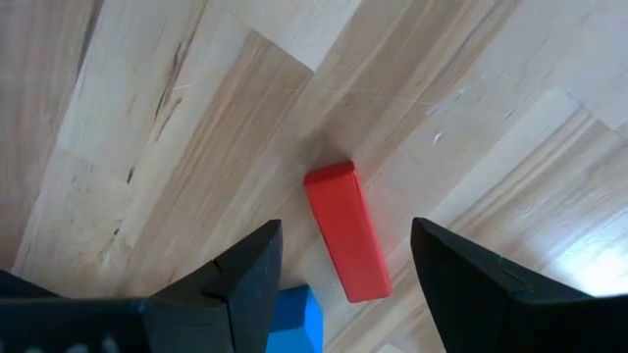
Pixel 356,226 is 0.7 inches above the table.
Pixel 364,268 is 0.7 inches above the table.
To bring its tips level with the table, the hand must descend 2.2 inches.
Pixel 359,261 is 0.7 inches above the table.
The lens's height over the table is 5.8 inches.
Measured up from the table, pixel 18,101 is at 0.0 inches.
